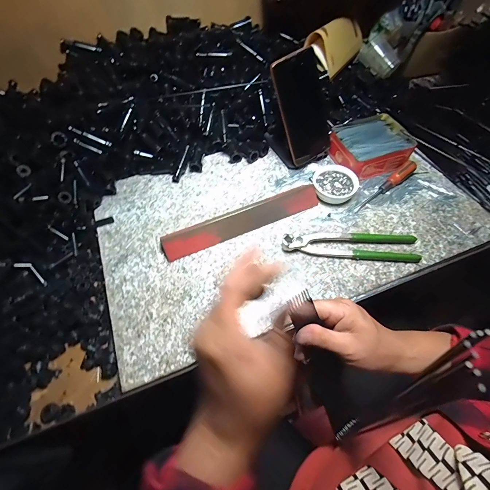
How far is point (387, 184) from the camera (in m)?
0.473
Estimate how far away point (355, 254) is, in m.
0.424
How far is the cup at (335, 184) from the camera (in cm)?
48.9
